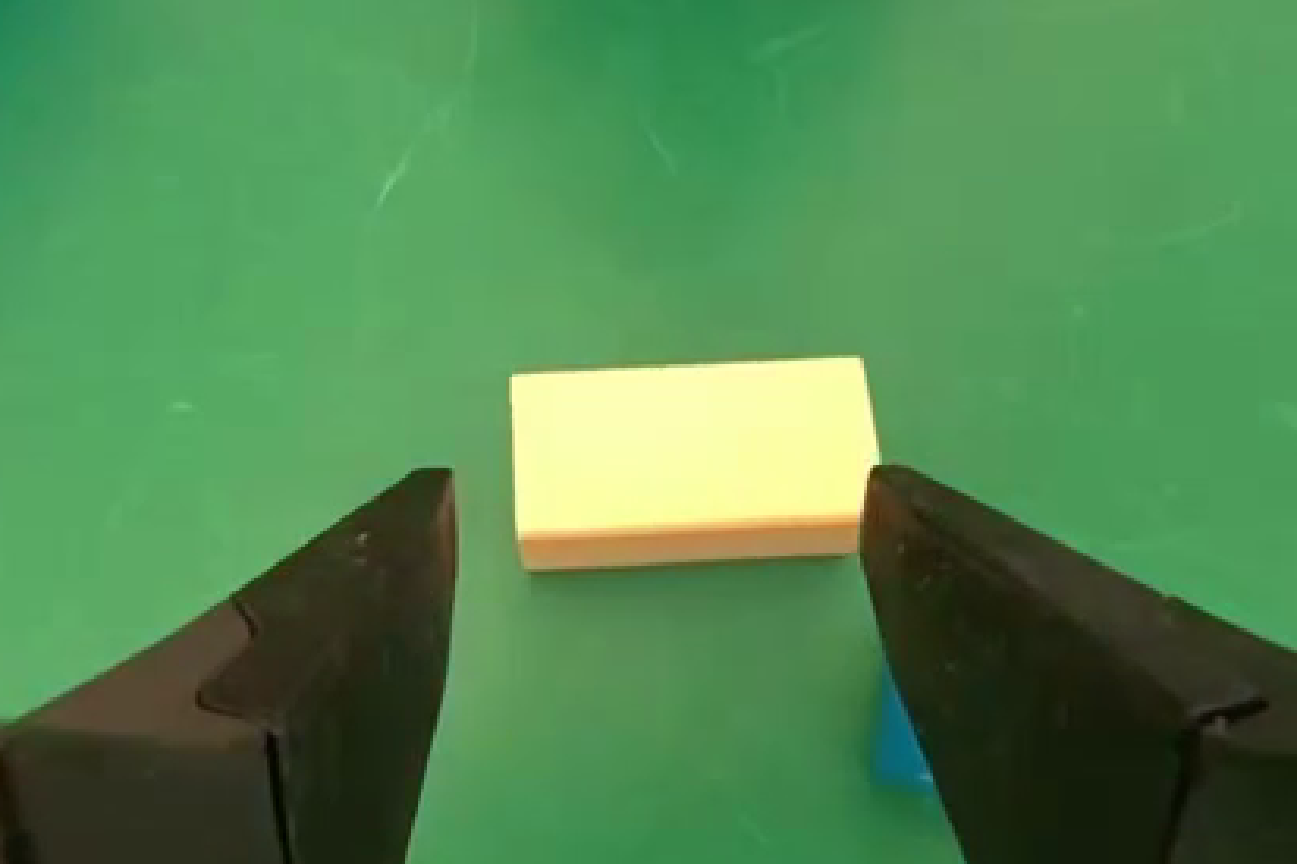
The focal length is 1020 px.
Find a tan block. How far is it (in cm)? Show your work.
Position in the image: (686, 463)
Opposite edges: (516, 472), (877, 454)
Size in the image = sqrt((877 - 516)^2 + (472 - 454)^2) = 361 px
Real size: about 5.9 cm
Depth = focal length * real size / size in the image = 1020 * 5.9 / 361 = 16.7 cm
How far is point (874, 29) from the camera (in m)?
0.24
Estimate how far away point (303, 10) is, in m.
0.24
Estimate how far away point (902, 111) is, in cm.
22.7
